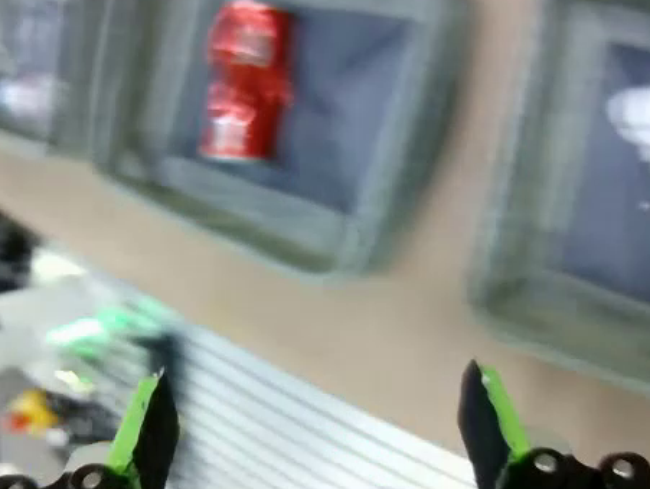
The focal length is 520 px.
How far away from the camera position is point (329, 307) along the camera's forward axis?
43.6 centimetres

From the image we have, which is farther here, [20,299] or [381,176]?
[20,299]

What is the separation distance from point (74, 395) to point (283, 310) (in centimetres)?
53.0

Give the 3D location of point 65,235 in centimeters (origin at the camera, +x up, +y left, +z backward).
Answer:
(1.1, 31.9, -60.1)

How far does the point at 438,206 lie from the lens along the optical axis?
1.249 ft

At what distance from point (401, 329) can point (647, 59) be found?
267 mm

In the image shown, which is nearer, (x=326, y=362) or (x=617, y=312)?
(x=617, y=312)

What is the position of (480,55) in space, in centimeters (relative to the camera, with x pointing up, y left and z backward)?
(13.2, -11.2, -34.9)

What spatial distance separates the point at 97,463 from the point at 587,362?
0.262m

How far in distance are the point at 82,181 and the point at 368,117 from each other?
0.364m

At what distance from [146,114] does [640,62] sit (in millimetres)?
423

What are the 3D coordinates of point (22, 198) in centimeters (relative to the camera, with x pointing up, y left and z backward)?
(6.4, 41.4, -64.4)

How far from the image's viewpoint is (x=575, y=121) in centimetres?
31.8

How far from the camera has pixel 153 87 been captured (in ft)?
1.555

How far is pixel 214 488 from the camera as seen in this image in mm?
724

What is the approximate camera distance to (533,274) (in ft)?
1.125

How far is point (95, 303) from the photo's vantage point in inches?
30.92

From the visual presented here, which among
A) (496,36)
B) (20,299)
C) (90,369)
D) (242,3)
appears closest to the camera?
(496,36)

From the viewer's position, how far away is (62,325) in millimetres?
731

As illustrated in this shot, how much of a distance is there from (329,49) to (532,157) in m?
0.179

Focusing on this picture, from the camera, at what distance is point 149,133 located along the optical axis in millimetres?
484

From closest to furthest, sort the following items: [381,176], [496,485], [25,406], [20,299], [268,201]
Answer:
[496,485] → [381,176] → [268,201] → [20,299] → [25,406]

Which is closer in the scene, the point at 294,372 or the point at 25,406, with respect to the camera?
the point at 294,372
